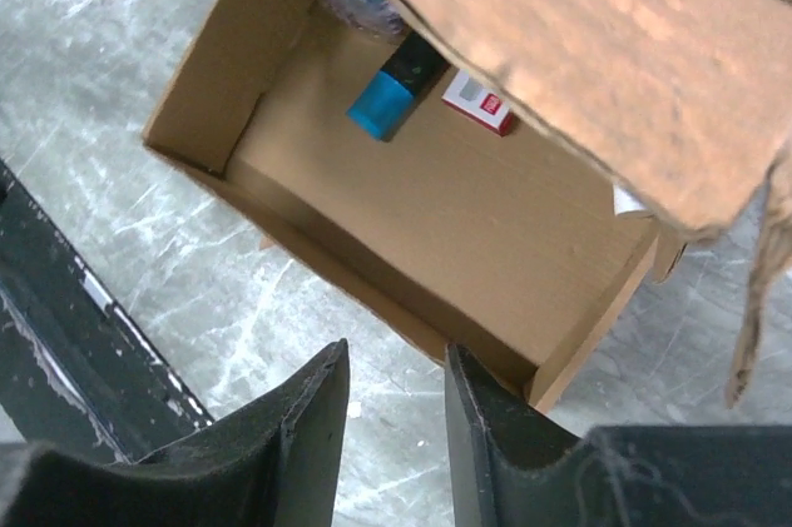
On the horizontal axis of the image, the plain brown corrugated cardboard box @ (454,220) is positioned relative to the gripper on the right.
Considering only the image's vertical axis, the way the small red-and-white box @ (465,95) lies from the plain brown corrugated cardboard box @ (454,220) is up.
For the small red-and-white box @ (465,95) to line up with the gripper, a person would need to move it in this view to the left.
